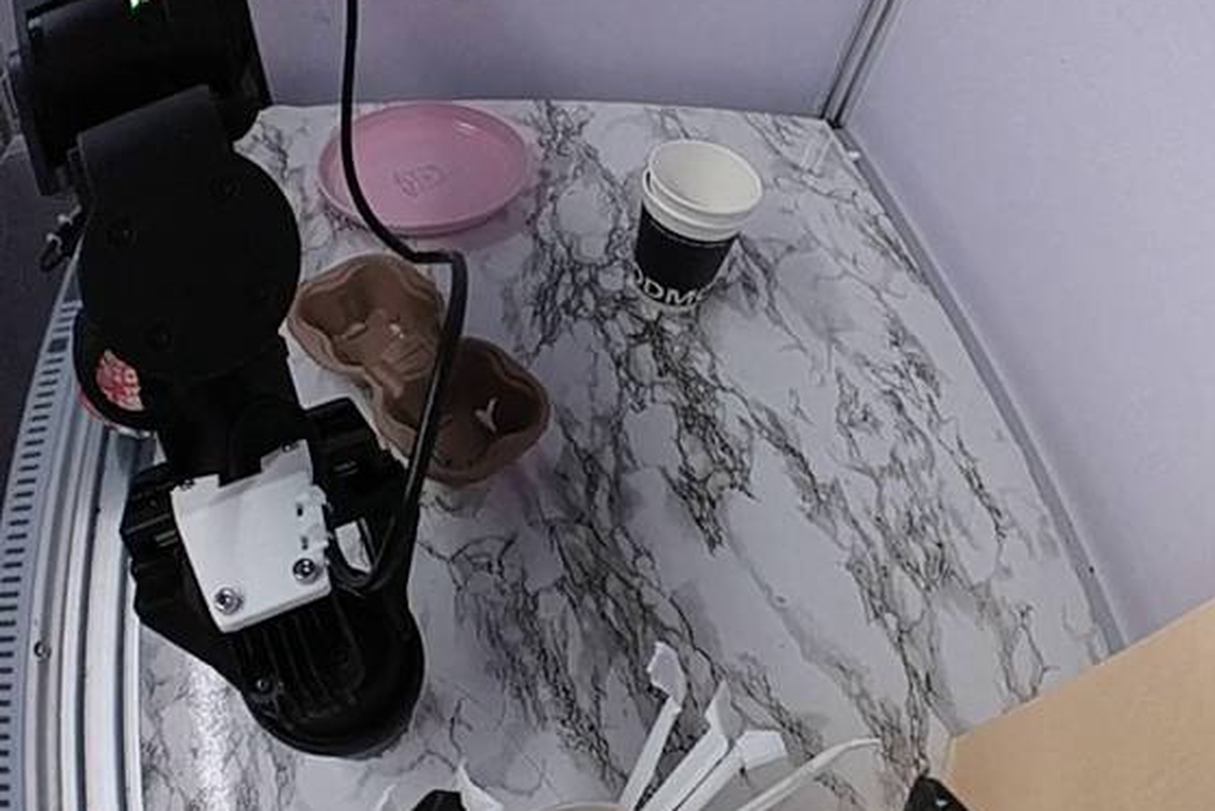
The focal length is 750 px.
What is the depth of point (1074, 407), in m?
0.614
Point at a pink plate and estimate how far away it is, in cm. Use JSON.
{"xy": [442, 164], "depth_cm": 65.5}
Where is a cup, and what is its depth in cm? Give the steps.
Position in the image: (703, 190)
Opposite edges: (641, 292), (722, 148)
Apparent size = sqrt((722 - 641)^2 + (292 - 148)^2) = 165 px
Actual size ≈ 13.3 cm
Depth = focal length * actual size / apparent size = 750 * 13.3 / 165 = 60.5 cm
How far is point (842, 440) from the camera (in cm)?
58.9
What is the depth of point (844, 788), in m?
0.435
